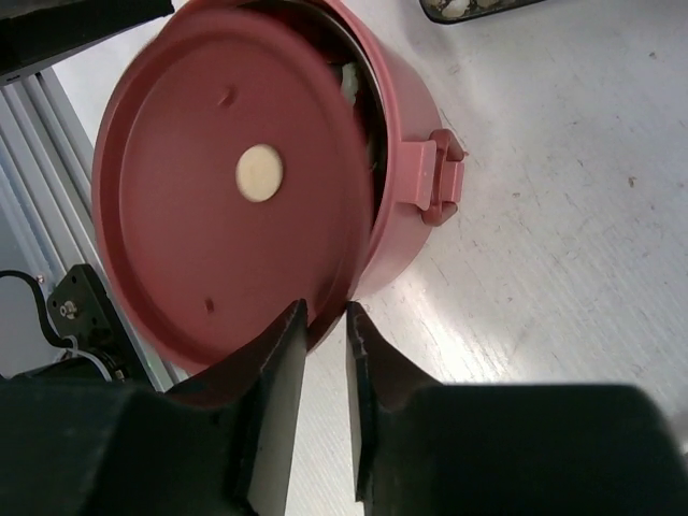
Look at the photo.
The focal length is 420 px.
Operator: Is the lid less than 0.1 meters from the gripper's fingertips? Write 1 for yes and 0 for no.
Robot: 1
